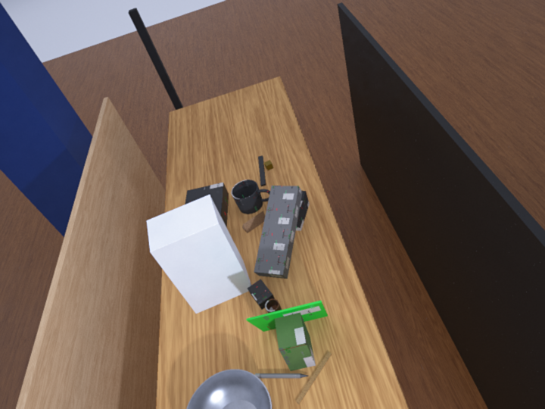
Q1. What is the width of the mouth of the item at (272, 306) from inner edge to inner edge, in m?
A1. 0.03 m

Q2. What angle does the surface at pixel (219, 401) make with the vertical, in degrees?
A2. 52 degrees

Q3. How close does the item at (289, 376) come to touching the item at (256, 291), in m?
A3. 0.16 m

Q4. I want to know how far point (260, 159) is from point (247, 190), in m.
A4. 0.17 m

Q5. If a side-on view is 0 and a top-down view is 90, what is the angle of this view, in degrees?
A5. 43 degrees

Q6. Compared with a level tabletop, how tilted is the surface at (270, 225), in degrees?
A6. 19 degrees

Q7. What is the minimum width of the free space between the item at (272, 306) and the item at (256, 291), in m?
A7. 0.01 m

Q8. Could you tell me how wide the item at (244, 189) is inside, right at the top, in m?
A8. 0.08 m

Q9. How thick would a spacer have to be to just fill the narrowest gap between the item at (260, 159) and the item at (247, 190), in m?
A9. 0.04 m

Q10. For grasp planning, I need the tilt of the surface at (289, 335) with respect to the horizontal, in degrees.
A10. 0 degrees

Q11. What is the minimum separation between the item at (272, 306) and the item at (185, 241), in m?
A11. 0.08 m

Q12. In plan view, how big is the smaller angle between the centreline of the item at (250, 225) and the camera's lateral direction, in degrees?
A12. 34 degrees

